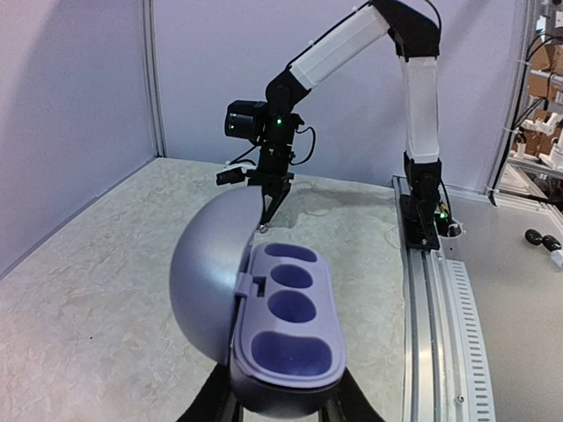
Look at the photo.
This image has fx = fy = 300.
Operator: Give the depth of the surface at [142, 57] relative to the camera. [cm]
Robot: 76.2
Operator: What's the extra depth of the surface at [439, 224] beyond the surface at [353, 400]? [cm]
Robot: 52.5
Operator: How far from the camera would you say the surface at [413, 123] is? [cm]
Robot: 46.9
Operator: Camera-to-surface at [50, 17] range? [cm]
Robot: 42.3
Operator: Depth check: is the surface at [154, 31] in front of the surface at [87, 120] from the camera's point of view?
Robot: No.
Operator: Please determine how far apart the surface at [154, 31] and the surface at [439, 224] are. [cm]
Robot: 93.0
